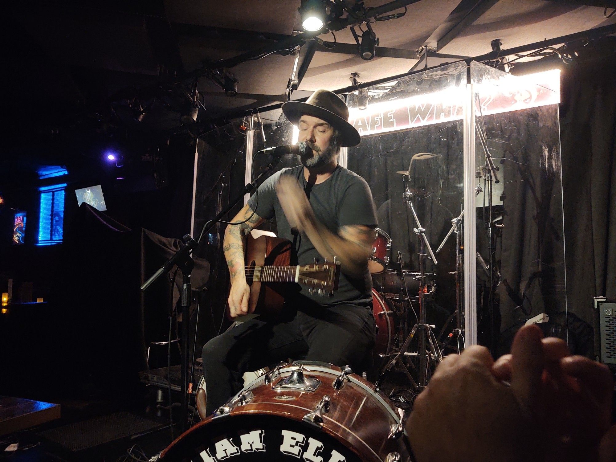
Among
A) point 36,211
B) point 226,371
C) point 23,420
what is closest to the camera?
point 23,420

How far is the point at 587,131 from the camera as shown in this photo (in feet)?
12.7

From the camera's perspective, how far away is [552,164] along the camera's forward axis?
3383 mm

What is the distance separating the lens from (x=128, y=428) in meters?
3.44

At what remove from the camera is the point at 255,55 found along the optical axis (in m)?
4.29

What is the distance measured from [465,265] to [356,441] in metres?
2.22

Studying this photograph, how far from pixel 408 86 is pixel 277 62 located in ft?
5.55

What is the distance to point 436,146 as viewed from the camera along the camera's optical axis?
3866 mm

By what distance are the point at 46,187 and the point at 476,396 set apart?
10.6 metres

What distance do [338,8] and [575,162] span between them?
2.79 metres

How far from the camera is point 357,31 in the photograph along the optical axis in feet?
13.3

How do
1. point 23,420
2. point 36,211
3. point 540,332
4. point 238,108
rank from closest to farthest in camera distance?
point 540,332
point 23,420
point 238,108
point 36,211

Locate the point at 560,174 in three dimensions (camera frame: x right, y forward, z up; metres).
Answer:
(2.15, 3.27, 0.48)

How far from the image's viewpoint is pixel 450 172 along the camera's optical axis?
362 cm

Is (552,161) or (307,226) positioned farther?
(552,161)

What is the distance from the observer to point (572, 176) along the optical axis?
12.8 ft

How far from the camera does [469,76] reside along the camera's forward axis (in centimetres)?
324

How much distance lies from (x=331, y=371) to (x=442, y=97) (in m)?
3.06

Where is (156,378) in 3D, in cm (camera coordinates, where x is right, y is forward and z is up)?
(-156, 396, -152)

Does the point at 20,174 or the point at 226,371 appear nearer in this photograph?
the point at 226,371

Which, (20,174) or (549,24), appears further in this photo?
(20,174)

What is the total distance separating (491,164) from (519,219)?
0.78 meters

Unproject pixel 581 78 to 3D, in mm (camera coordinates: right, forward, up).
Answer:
(2791, 3923, 1556)
